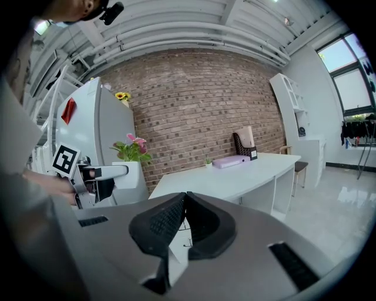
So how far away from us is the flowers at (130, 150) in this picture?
Approximately 230 millimeters.
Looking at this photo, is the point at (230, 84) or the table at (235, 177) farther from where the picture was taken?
The point at (230, 84) is the farther one.
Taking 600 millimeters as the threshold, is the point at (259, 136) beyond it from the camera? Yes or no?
yes
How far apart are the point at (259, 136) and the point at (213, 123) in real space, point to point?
Straight line: 757 millimeters.
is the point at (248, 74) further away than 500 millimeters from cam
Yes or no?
yes
